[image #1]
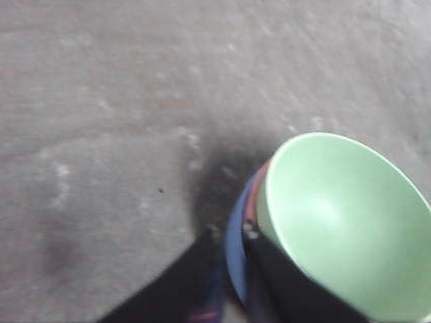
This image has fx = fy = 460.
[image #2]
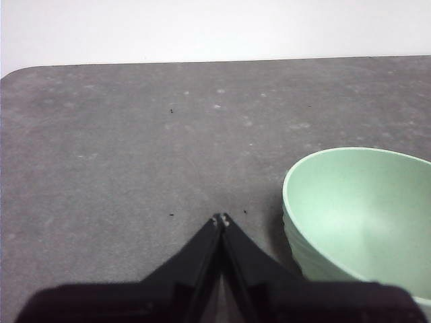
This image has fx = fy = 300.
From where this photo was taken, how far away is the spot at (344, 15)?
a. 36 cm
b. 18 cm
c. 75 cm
c.

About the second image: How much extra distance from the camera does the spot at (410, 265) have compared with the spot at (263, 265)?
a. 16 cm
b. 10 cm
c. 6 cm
a.

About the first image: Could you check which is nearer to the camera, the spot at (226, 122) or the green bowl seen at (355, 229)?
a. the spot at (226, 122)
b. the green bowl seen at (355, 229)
b.

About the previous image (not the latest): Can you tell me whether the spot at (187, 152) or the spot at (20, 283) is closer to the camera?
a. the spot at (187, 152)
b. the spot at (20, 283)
b.

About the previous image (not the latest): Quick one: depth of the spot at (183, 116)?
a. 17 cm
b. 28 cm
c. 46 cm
c.

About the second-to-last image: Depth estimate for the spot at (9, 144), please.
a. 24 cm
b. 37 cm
b.

